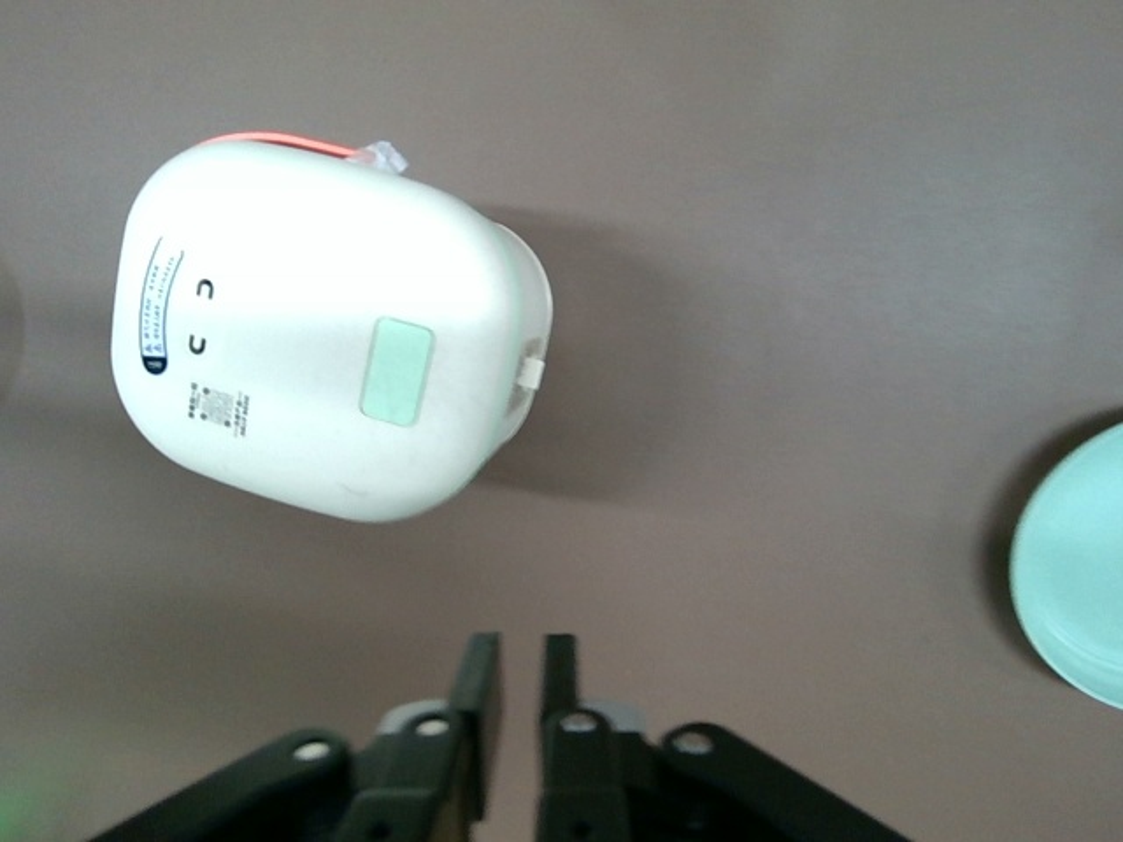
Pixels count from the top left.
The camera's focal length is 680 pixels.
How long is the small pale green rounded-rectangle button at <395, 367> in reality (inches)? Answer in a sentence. Judging from the image, the small pale green rounded-rectangle button at <395, 367> is about 1.7 in long.
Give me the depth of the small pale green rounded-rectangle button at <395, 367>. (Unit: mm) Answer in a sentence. The camera is separated from the small pale green rounded-rectangle button at <395, 367> by 287 mm.
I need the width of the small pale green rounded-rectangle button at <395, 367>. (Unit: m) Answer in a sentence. Measured across, the small pale green rounded-rectangle button at <395, 367> comes to 0.025 m.
